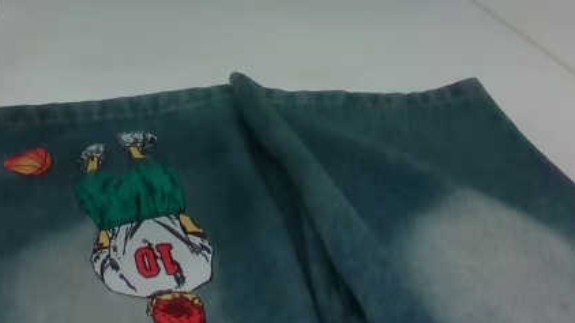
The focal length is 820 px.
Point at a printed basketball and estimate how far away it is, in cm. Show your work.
Location: (29, 158)
Endpoints: (4, 161), (52, 161)
Apparent size = 52 - 4 = 48 px
Real size ≈ 2.7 cm
Distance = focal length · real size / apparent size = 820 · 2.7 / 48 = 46.1 cm
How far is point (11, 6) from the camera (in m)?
0.676
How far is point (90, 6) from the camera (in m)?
0.684
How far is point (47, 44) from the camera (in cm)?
61.4
